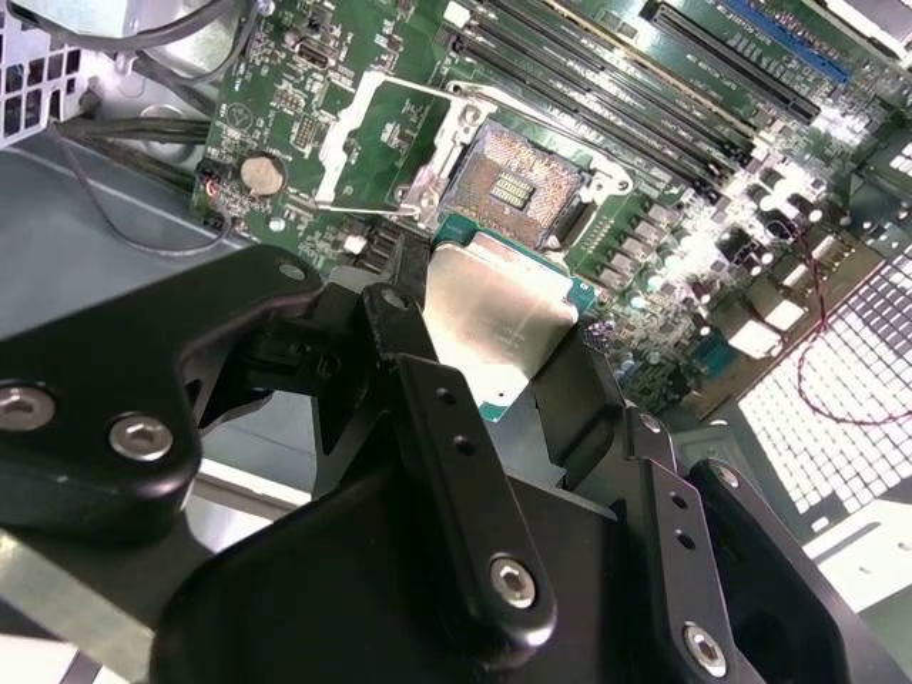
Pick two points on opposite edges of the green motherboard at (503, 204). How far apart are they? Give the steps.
Actual span ≈ 33.4 cm
Opposite edges: (194, 204), (851, 204)
Span in the image = 851 − 194 = 657 px
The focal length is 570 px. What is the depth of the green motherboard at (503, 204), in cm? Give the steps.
Distance = focal length × actual span ÷ span in the image = 570 × 33.4 ÷ 657 = 29.0 cm
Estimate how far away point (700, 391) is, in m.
0.330
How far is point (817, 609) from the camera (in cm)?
8.7
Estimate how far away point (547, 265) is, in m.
0.146
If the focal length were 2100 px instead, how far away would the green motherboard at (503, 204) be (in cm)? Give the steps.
Distance = focal length × actual span ÷ span in the image = 2100 × 33.4 ÷ 657 = 106.8 cm
